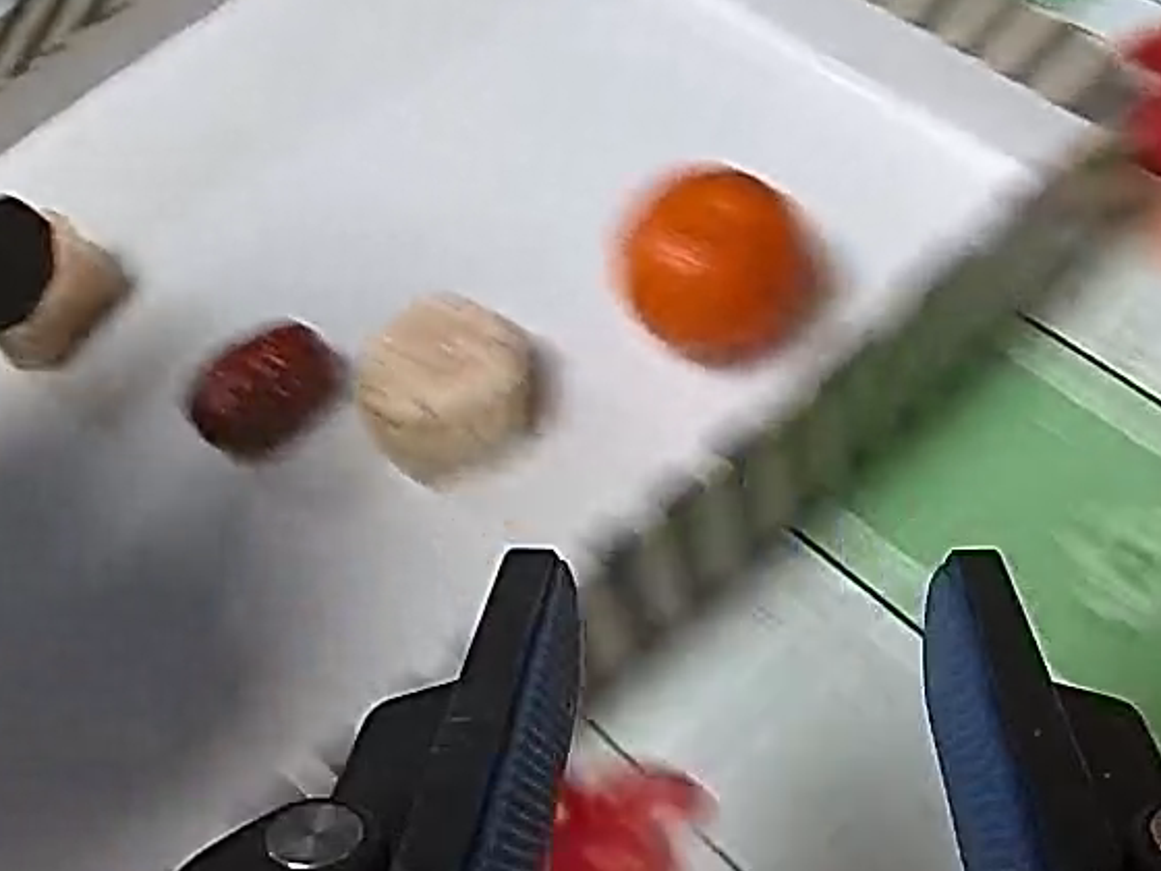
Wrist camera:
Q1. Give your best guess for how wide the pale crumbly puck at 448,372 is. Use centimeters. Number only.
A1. 3.1

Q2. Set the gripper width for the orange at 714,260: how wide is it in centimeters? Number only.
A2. 3.2

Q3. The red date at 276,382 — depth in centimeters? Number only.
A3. 22.0

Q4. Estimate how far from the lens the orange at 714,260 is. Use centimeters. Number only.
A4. 20.9

